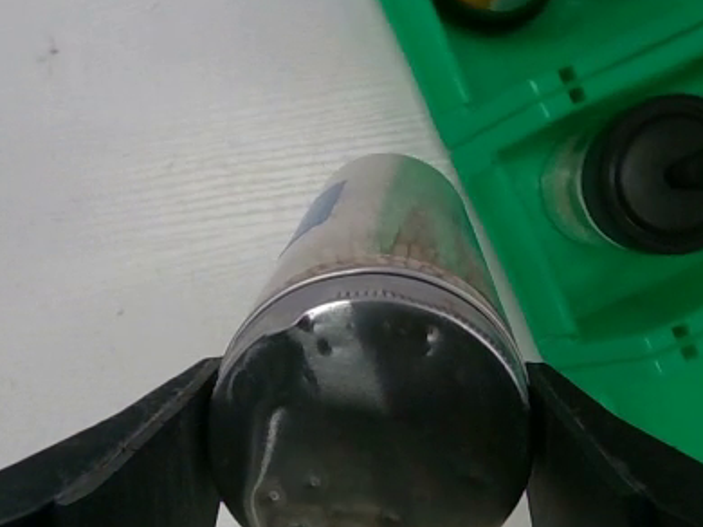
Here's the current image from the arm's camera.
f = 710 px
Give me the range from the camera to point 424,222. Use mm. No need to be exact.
164 millimetres
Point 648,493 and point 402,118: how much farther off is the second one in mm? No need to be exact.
303 millimetres
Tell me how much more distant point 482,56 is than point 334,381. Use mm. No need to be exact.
252 millimetres
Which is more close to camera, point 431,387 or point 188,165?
point 431,387
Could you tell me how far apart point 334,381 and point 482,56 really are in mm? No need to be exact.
292 millimetres
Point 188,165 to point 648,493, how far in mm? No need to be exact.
345 millimetres
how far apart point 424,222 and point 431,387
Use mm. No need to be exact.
56 millimetres
